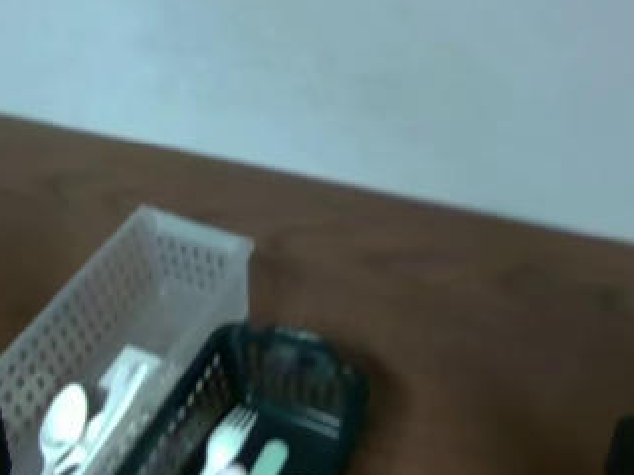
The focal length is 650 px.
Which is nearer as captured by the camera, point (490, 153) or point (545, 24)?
point (545, 24)

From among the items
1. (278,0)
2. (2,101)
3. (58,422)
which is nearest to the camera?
(58,422)

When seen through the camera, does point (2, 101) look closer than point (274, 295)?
No

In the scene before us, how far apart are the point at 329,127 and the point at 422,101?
11.0cm

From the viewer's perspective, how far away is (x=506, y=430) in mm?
529

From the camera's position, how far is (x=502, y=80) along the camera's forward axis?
23.11 inches

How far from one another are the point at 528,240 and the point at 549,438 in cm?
22.3

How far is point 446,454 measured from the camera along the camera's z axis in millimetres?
516

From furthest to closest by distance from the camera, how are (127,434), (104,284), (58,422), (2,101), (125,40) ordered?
(2,101) → (125,40) → (104,284) → (58,422) → (127,434)

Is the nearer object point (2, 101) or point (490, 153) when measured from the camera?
point (490, 153)

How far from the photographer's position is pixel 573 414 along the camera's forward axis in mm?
537

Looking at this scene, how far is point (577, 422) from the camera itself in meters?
0.531

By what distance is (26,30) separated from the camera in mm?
740

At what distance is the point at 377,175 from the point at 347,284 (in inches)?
5.67

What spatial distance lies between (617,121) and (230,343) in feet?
1.289

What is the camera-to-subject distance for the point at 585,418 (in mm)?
534

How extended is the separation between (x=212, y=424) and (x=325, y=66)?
1.166ft

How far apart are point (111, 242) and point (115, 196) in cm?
19.7

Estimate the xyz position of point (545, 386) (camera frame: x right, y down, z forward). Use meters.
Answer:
(0.195, 0.127, 0.556)

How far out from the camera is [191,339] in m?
0.489

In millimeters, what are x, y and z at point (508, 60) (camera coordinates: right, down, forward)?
(170, -158, 571)

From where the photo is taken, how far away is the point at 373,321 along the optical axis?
60.9 centimetres

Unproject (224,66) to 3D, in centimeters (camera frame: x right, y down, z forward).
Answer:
(-9.9, -18.3, 68.1)
